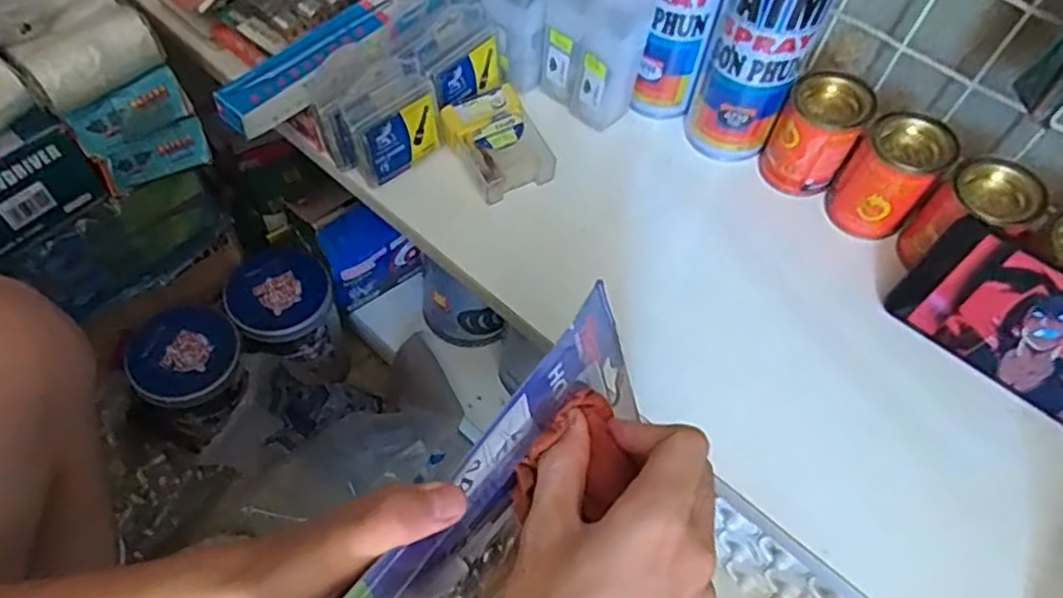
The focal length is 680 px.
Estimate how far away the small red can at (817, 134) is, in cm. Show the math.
Opposite edges: (847, 74), (784, 194)
True size: about 9.8 cm
Size in pixels = sqrt((847 - 784)^2 + (194 - 74)^2) = 136 px
Distance from the camera = focal length * true size / size in pixels = 680 * 9.8 / 136 = 49.0 cm
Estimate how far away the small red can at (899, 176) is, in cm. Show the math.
Opposite edges: (935, 119), (841, 232)
True size: about 10.2 cm
Size in pixels = sqrt((935 - 841)^2 + (232 - 119)^2) = 147 px
Distance from the camera = focal length * true size / size in pixels = 680 * 10.2 / 147 = 47.2 cm
